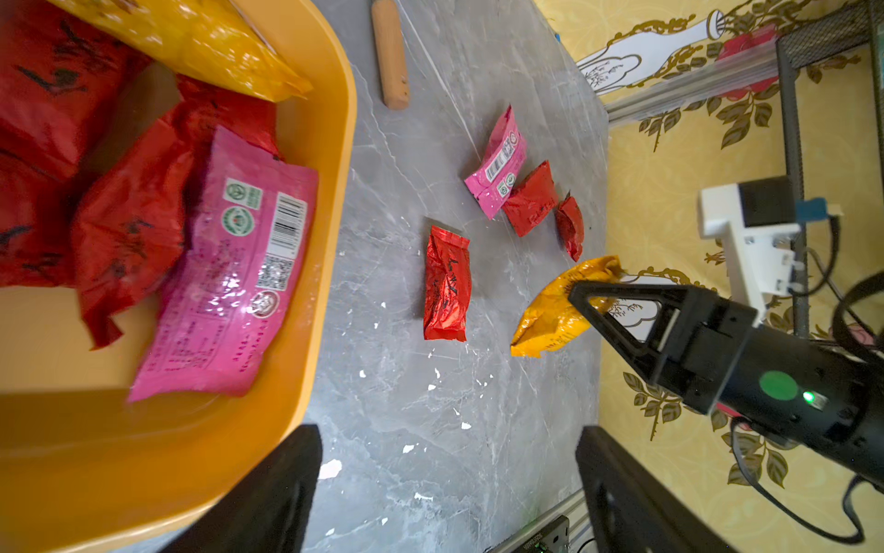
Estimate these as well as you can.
**Question:** Which of the two, the storage box seen at (x=335, y=144) or the pink tea bag seen at (x=229, y=268), is farther from the gripper's fingertips right now?
A. the pink tea bag B. the storage box
**Answer:** B.

**Question:** Taking the storage box seen at (x=335, y=144) as the fixed target, in which direction, right or left, must the golden-orange tea bag seen at (x=200, y=43) travel within the frame?
A. left B. right
**Answer:** B.

**Question:** If the robot picked up the golden-orange tea bag seen at (x=200, y=43), which way would it have to carry it in the image to reach the storage box seen at (x=335, y=144), down or up?
A. up B. down
**Answer:** B.

